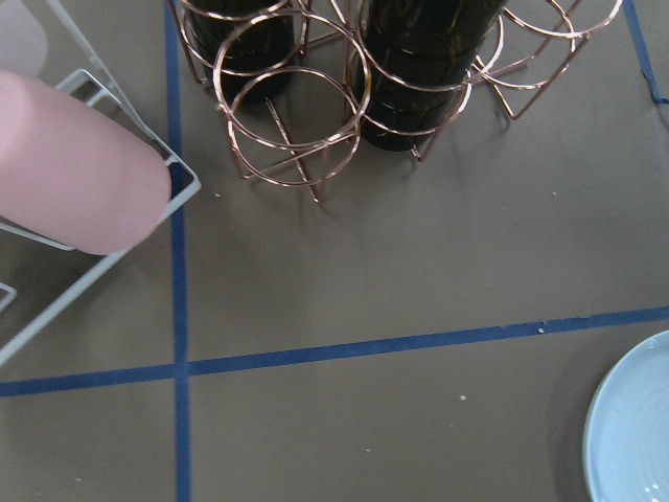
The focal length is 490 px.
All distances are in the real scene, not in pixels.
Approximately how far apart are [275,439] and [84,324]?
0.157m

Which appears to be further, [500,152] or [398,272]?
[500,152]

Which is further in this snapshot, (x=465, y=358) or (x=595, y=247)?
(x=595, y=247)

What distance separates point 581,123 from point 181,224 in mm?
334

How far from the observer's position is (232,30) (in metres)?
0.294

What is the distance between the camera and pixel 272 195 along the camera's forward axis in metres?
0.373

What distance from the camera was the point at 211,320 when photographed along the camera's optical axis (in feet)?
1.149

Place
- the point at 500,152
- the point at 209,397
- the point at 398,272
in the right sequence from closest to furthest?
the point at 209,397, the point at 398,272, the point at 500,152

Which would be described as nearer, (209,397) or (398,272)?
(209,397)

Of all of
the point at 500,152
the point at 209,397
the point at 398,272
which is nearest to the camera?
the point at 209,397

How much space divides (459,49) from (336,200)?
0.145 m

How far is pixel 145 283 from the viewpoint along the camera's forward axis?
353mm

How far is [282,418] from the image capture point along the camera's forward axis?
339 mm

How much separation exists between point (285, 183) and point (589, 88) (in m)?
0.271

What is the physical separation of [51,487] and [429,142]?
36.4 cm

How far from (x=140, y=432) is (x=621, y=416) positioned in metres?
0.342

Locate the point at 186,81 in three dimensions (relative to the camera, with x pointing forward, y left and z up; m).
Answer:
(0.388, 0.118, 0.138)

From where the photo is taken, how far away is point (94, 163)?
24.2cm

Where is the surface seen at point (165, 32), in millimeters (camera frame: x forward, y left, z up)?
(395, 138, 180)

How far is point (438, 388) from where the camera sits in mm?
351

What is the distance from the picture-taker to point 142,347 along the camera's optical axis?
34.3 cm

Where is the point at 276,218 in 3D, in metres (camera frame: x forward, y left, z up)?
(0.370, 0.044, 0.027)

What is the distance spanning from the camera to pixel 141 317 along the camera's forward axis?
0.348m
